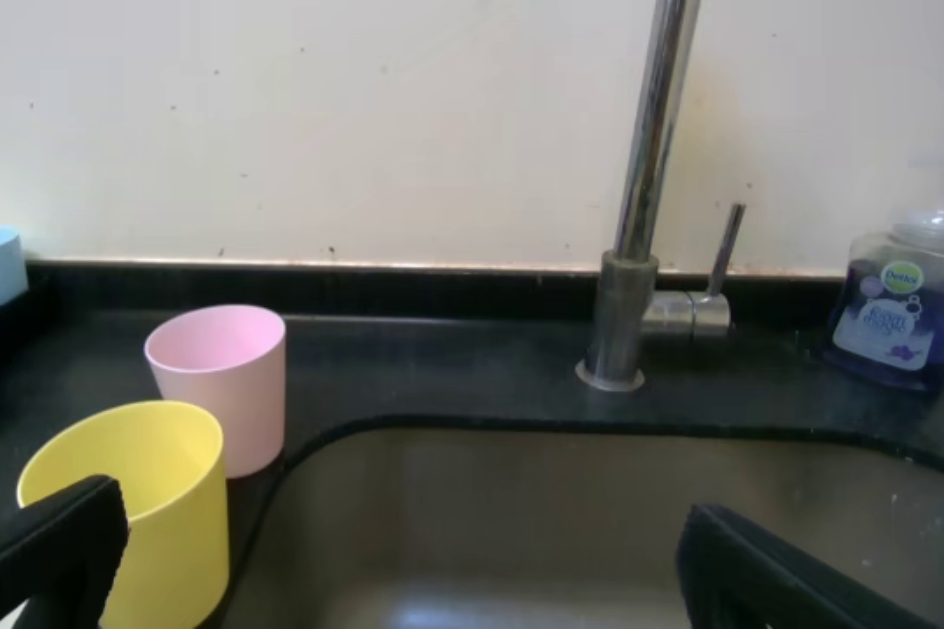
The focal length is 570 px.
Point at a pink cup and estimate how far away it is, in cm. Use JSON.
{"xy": [215, 352], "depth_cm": 36.6}
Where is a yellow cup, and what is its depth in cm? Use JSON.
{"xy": [149, 442], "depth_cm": 28.2}
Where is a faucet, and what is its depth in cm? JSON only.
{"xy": [638, 311], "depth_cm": 42.6}
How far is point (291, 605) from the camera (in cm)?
31.3
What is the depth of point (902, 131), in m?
0.472
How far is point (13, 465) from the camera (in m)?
0.359
